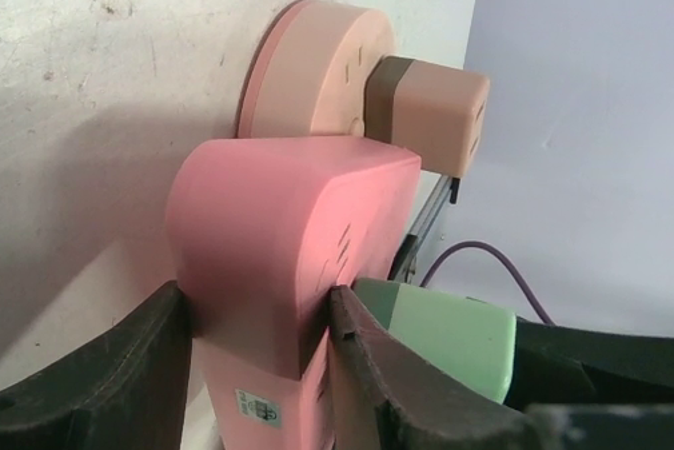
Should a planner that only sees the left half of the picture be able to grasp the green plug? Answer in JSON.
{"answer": "no"}

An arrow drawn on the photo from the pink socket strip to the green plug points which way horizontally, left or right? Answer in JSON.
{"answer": "right"}

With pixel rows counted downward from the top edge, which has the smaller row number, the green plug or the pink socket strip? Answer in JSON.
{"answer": "the pink socket strip"}

